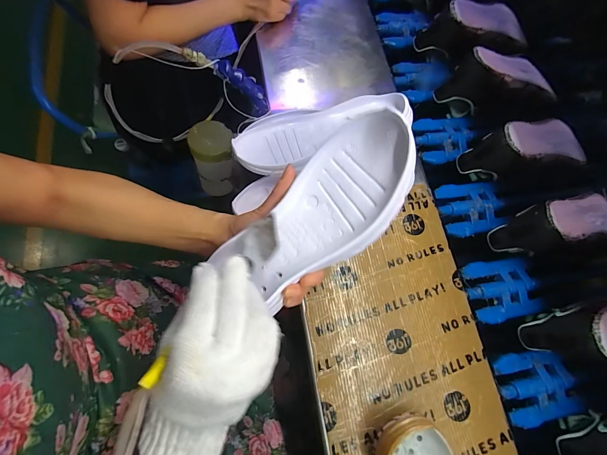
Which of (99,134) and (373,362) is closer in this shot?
(373,362)

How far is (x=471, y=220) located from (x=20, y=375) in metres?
0.573

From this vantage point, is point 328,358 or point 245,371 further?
point 328,358

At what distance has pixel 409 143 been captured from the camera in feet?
0.814

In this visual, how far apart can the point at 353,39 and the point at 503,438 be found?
0.665m

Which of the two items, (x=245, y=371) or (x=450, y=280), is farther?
(x=450, y=280)

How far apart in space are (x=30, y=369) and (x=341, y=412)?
0.315 meters

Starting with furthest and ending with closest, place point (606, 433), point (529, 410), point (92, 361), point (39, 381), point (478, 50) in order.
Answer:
point (478, 50) > point (529, 410) > point (606, 433) > point (92, 361) > point (39, 381)

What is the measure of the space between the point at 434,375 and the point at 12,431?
0.410 m

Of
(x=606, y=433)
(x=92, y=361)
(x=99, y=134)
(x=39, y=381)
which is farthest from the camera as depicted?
(x=99, y=134)

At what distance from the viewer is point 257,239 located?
289 mm

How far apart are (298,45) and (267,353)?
1.824ft

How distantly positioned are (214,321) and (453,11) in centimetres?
63.3

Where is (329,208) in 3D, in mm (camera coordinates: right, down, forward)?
(25, -19, 296)

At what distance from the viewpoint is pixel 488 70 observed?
49.5 cm

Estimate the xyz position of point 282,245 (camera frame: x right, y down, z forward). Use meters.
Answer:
(-0.021, 0.018, 0.302)

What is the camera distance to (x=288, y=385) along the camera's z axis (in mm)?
566

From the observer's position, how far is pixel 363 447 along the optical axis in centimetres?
36.5

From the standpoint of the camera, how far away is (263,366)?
220 millimetres

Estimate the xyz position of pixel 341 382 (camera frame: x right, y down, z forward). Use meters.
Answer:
(0.048, 0.197, 0.384)

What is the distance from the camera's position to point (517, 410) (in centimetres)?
42.8

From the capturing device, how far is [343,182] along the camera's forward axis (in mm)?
293

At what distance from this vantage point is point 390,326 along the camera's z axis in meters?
0.410
